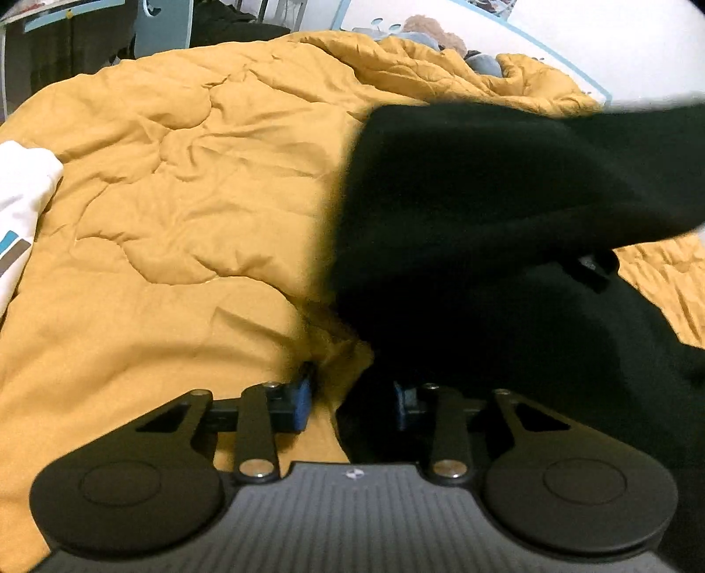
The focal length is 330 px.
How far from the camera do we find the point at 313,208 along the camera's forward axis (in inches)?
9.01

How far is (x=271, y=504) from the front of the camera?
0.161ft

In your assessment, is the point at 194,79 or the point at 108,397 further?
the point at 194,79

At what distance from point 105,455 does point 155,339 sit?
0.083 metres

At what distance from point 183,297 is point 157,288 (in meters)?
0.017

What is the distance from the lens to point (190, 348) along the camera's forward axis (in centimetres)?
13.1

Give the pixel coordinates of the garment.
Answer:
(485, 212)

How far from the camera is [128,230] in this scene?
169mm

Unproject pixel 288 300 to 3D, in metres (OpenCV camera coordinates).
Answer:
(-0.036, 0.004, 0.180)

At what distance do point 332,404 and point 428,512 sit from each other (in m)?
0.097

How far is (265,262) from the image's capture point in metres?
0.182

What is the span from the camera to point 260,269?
0.180 metres

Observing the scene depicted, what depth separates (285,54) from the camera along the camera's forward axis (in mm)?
466

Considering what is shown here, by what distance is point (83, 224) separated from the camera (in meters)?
0.159

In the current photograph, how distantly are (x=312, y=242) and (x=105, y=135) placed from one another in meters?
0.224

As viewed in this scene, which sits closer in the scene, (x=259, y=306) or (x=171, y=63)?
(x=259, y=306)

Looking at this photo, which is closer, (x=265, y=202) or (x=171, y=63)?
(x=265, y=202)

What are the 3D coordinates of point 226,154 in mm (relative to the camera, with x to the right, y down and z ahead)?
(-109, -119, 248)
